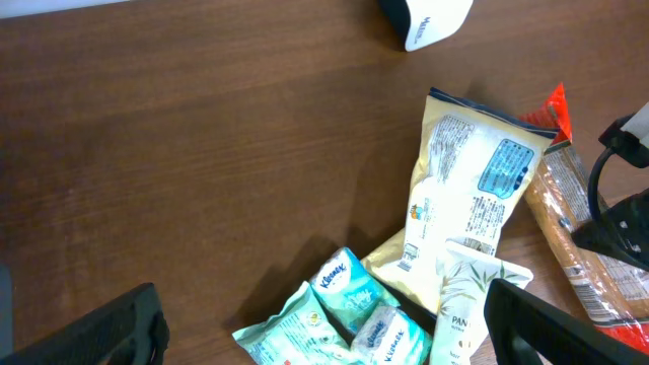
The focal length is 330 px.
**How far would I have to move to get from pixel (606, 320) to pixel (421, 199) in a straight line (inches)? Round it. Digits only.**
8

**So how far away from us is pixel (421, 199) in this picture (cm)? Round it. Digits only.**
32

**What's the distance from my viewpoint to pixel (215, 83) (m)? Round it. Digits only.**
0.38

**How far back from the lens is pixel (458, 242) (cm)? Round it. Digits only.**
33

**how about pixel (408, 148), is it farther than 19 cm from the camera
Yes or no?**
yes

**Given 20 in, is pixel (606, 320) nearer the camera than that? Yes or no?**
yes

